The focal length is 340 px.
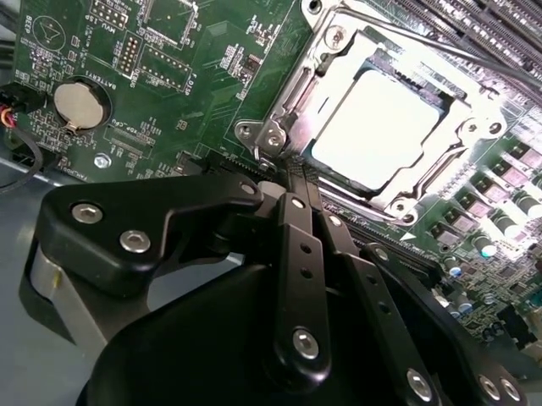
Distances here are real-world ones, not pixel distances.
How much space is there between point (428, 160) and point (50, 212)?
0.142 m

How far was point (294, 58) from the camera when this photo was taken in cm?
13.2

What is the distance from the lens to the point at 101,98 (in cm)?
13.8

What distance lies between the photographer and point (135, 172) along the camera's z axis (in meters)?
0.162

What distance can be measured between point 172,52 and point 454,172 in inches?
5.32

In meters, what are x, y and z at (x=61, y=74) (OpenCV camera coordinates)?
(-0.086, -0.053, 0.138)

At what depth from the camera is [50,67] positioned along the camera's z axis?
13.6 centimetres

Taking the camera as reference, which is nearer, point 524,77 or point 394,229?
point 524,77

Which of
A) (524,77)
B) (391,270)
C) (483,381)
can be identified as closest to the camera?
(483,381)

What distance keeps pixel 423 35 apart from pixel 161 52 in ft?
0.332

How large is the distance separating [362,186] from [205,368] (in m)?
0.118

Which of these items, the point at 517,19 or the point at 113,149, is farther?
the point at 113,149

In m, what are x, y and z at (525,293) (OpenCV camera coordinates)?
(0.154, 0.055, 0.199)

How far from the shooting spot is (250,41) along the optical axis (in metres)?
0.130

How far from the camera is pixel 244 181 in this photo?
0.381 feet

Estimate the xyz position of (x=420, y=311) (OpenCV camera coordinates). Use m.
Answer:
(0.044, 0.032, 0.096)

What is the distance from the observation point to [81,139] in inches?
6.02

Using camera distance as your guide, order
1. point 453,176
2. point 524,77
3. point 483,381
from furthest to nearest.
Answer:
point 453,176
point 524,77
point 483,381

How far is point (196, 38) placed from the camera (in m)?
0.130

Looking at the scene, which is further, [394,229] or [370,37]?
[394,229]

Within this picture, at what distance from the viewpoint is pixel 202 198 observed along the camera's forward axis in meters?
0.096

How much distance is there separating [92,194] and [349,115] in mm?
99

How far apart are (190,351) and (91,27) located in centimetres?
12.8
